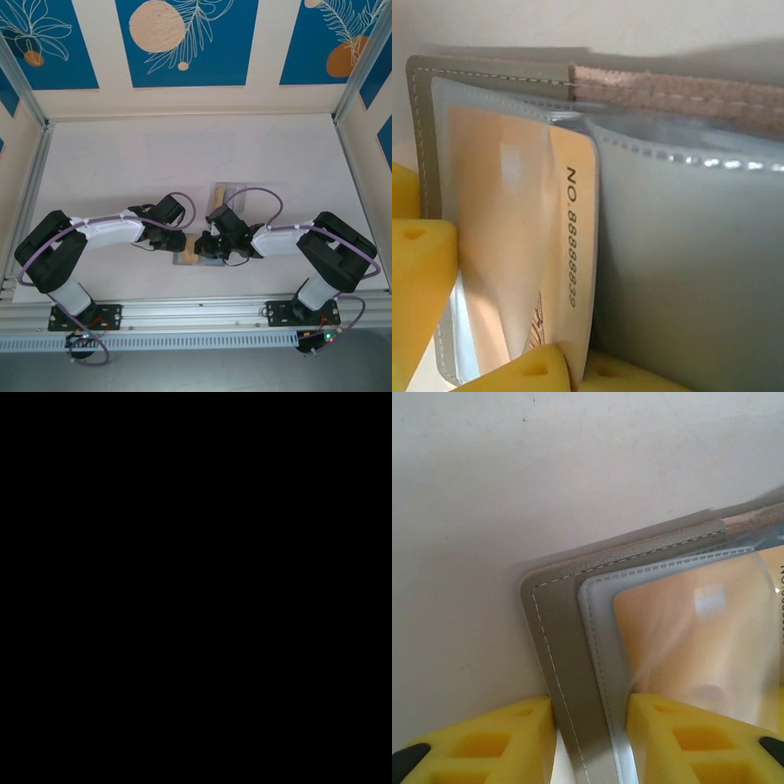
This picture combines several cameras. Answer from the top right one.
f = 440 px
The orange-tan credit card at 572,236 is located 3.4 centimetres from the end effector's fingertips.
